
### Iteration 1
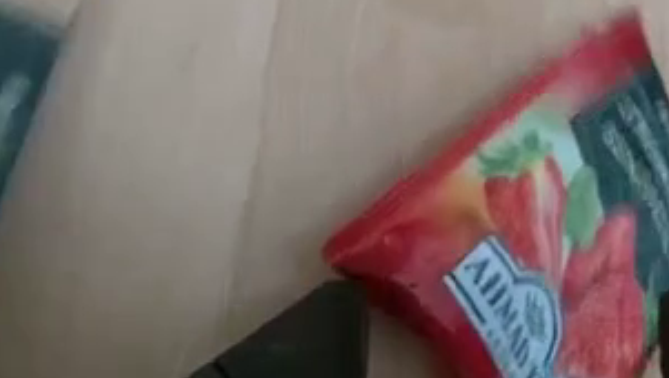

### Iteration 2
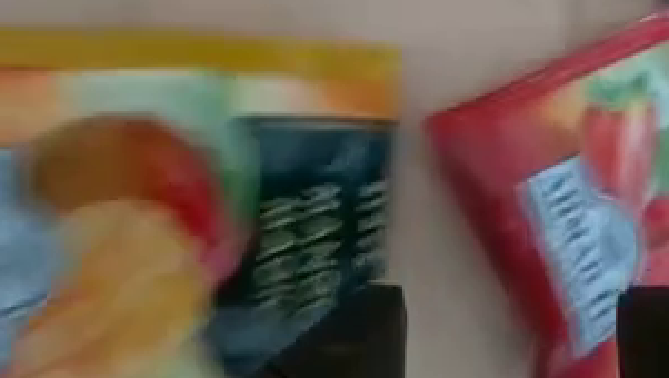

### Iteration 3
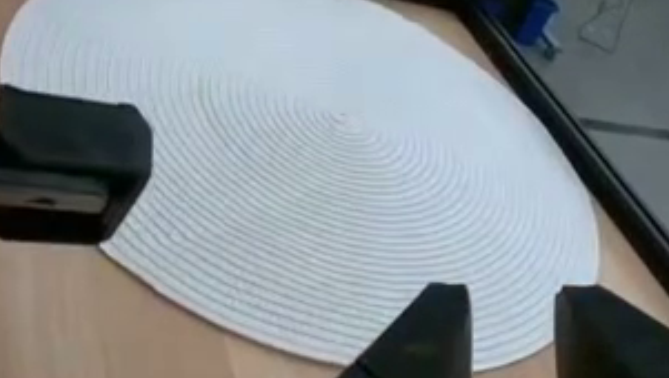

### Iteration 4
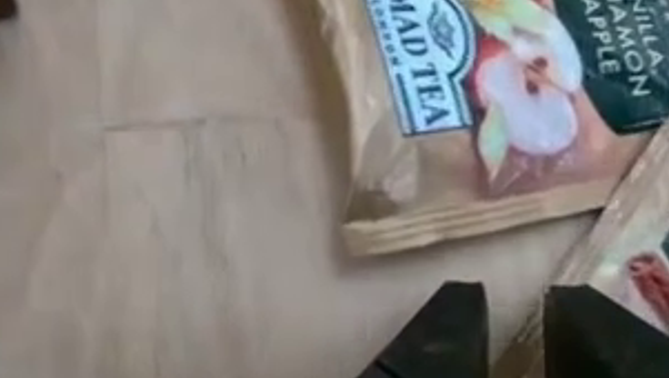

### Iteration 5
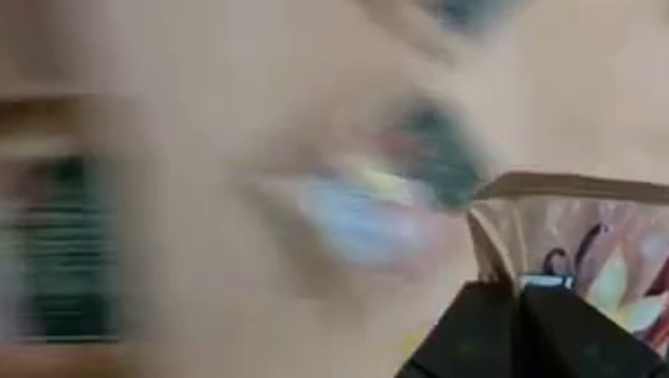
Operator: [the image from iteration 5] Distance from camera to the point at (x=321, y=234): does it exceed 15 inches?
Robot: No.
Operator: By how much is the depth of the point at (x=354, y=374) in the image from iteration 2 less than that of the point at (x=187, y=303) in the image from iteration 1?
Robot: 1 inch.
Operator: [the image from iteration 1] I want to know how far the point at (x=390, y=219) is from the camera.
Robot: 4 inches.
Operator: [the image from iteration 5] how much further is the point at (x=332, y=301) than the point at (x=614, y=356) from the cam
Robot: 7 inches.
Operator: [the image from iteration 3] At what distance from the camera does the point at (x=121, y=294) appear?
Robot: 12 inches.
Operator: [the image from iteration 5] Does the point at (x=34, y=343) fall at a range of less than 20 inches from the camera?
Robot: Yes.
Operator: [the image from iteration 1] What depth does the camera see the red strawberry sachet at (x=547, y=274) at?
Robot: 4 inches.
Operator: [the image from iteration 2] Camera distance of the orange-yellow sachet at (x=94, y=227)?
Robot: 4 inches.
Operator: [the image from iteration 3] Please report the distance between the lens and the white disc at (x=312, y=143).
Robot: 17 inches.
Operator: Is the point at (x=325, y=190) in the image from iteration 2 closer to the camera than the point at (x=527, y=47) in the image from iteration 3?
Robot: Yes.
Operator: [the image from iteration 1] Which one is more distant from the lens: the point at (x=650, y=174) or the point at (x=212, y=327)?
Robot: The point at (x=650, y=174).
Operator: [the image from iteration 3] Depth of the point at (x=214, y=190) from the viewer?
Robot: 14 inches.
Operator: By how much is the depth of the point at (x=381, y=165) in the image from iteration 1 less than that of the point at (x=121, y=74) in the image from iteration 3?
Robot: 12 inches.
